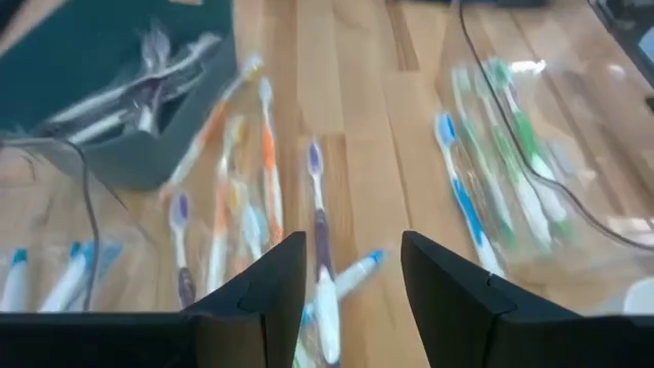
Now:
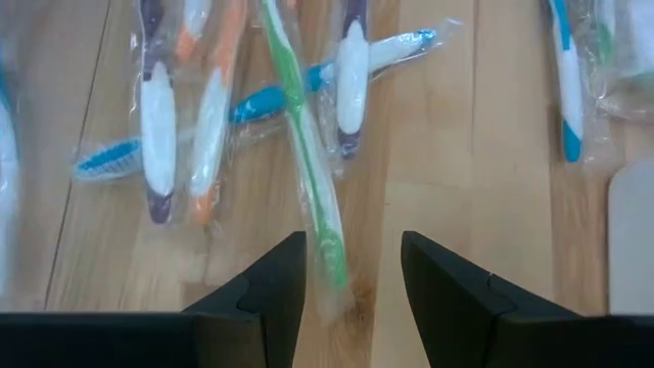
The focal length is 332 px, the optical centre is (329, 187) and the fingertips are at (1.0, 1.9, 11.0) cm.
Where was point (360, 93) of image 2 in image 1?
[334, 328]
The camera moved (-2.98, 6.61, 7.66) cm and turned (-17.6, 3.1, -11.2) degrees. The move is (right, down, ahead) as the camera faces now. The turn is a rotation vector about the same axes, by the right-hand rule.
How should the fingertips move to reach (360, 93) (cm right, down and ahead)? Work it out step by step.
Match in image 1: (334, 328)
Lens distortion: small
With the camera's turn undone = (334, 328) rotated by (17.6, -3.1, 11.2) degrees = (300, 216)
Parallax in y = 216 − 93 = 123 px
Pixels from centre = 216 − 187 = 29 px
Depth = (focal length × move down − pixels from centre × move ahead) / parallax = (332 × 6.61 − 29 × 7.66) / 123 = (2194.52 − 222.14) / 123 = 1972.38 / 123 = 16.0 cm
Right of the camera = (x − centre x) × depth / focal length = (360 − 329) × 16.0 / 332 = 1.5 cm
Down from the camera = (y − centre y) × depth / focal length = (93 − 187) × 16.0 / 332 = -4.5 cm
From the fingertips = (right, down, depth) − fingertips = (1.5, -4.5, 16.0) − (1.0, 1.9, 11.0) = (0.5, -6.4, 5.0) cm
Is that point where the fingertips would close? no
